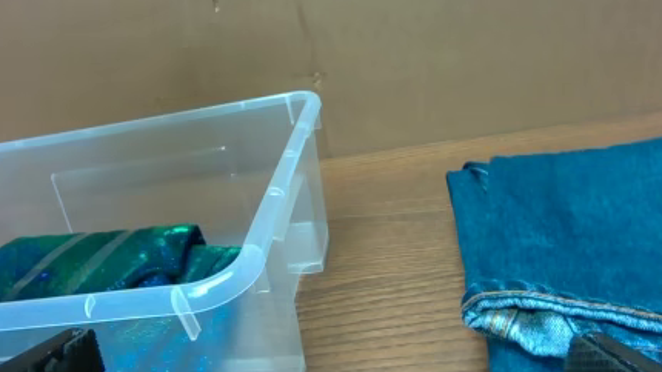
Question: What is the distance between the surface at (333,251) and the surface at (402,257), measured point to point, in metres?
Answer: It's about 0.067 m.

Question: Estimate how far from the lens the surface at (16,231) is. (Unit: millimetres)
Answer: Roughly 538 mm.

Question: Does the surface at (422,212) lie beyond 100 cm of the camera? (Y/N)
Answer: N

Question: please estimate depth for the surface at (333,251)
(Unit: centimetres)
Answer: It's about 46.4 cm away.

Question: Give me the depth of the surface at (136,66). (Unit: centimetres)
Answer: 63.0 cm from the camera.

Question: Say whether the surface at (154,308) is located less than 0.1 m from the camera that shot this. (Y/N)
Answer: N

